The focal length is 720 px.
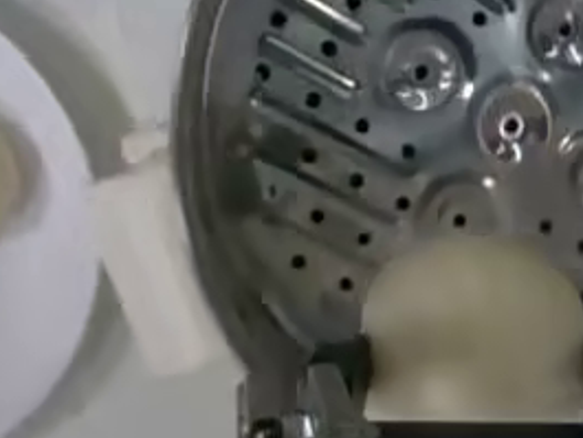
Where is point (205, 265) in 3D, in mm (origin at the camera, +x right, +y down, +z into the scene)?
(-28, 16, 267)

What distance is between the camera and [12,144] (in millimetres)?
442

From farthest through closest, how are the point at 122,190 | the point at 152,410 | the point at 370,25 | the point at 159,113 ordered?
the point at 152,410
the point at 159,113
the point at 370,25
the point at 122,190

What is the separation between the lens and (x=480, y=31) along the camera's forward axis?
312 millimetres

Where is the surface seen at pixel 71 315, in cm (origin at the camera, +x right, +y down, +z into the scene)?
(-12.5, 5.6, 46.5)

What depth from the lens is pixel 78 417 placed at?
50.9cm

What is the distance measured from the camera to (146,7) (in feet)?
1.455

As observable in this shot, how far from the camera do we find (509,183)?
32.8cm

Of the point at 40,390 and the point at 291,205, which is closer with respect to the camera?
the point at 291,205

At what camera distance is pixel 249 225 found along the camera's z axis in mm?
326

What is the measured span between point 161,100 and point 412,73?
194 millimetres

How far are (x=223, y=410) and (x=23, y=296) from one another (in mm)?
146

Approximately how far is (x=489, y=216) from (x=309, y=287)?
3.55 inches

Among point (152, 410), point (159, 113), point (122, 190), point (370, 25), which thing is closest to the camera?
point (122, 190)

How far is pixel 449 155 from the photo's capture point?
1.066 ft

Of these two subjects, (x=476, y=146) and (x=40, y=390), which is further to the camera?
(x=40, y=390)

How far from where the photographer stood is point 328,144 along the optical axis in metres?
0.322

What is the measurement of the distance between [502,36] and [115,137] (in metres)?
0.250

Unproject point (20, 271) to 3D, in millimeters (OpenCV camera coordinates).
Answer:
(-154, 30, 466)

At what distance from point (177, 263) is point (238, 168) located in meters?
0.065

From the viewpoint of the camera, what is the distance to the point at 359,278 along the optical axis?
0.339 m

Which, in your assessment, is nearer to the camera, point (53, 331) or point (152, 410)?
point (53, 331)

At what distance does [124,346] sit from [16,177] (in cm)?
12.6
